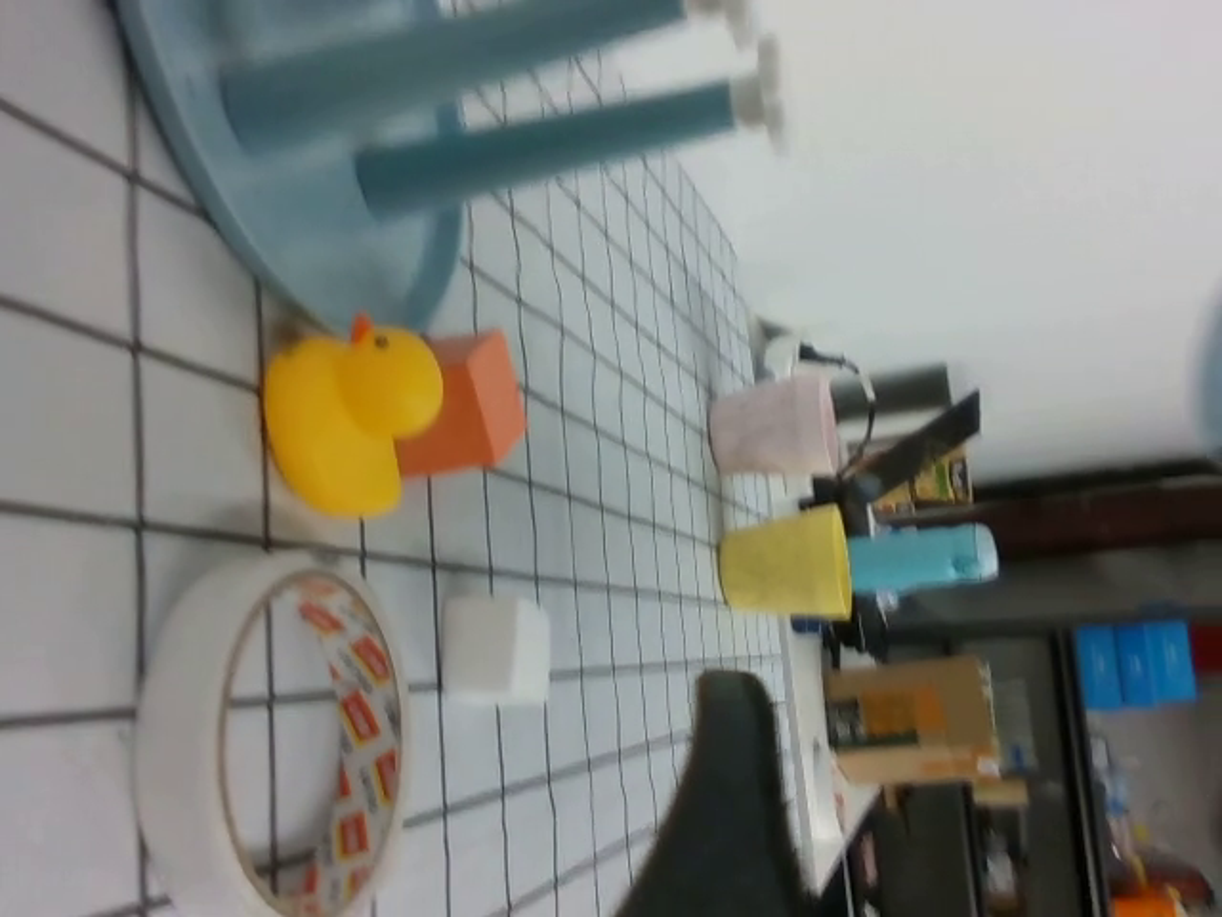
Hey, could you tell me where the yellow duck sits relative to the gripper camera? Give me x, y, z in meters, with the axes defined as x right, y down, z forward.
(-0.073, -0.017, 0.314)
Identify the tape roll and give its position relative to the camera as x, y, z in meters, using the axes x right, y down, z forward.
(-0.089, 0.067, 0.299)
